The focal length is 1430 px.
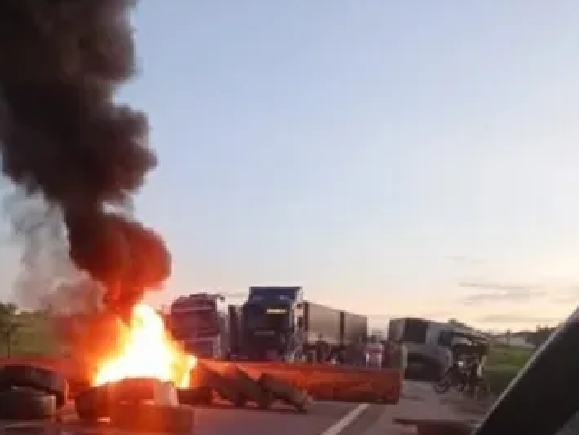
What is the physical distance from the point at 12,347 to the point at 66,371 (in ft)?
72.2

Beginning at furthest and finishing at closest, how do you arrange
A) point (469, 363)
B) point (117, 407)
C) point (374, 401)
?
point (469, 363), point (374, 401), point (117, 407)

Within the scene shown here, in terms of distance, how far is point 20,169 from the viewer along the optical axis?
1246 inches

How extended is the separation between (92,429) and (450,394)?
28152 millimetres

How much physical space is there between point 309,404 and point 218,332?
1753cm

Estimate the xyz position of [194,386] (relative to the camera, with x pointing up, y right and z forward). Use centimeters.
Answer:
(-397, -224, 3353)

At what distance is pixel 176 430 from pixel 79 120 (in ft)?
36.6

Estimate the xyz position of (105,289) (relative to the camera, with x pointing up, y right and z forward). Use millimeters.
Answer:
(-1719, -4364, 33775)

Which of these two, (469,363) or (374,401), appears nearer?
(374,401)

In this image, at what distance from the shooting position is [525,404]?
2638mm

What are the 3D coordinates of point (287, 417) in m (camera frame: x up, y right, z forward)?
(-4.16, -0.04, 29.78)

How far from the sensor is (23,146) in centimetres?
3134

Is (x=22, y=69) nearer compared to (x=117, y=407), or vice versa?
(x=117, y=407)

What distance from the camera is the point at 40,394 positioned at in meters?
25.1

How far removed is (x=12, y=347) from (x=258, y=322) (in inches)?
393

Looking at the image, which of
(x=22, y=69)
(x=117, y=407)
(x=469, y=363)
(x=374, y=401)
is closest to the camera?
(x=117, y=407)

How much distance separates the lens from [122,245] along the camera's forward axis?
109ft

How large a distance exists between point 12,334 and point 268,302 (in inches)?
380

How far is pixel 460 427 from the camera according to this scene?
86.9 feet

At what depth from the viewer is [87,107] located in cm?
3218

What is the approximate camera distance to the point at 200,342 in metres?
49.4

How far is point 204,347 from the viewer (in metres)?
49.3

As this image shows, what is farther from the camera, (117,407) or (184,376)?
(184,376)
